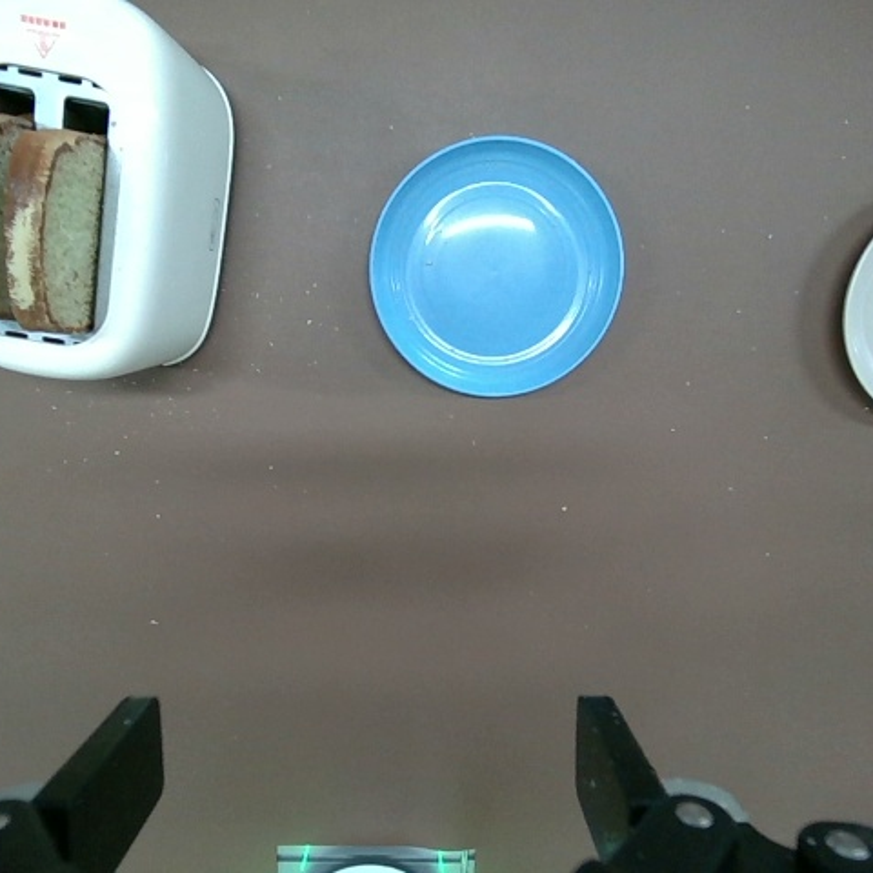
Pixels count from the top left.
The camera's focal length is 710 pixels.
Prompt: Say whether the arm needs to shift left or right to align with the bread slice near 59,164.
Response: left

Prompt: Estimate the vertical offset, in the gripper's own frame, from the end-effector axis to the bread slice near 59,164. (in centimetres)
Response: 18.4 up

Prompt: Along the gripper's forward direction, how far do the fingertips have left to the bread slice near 59,164 in centimetres? Number only.
Response: 19.7

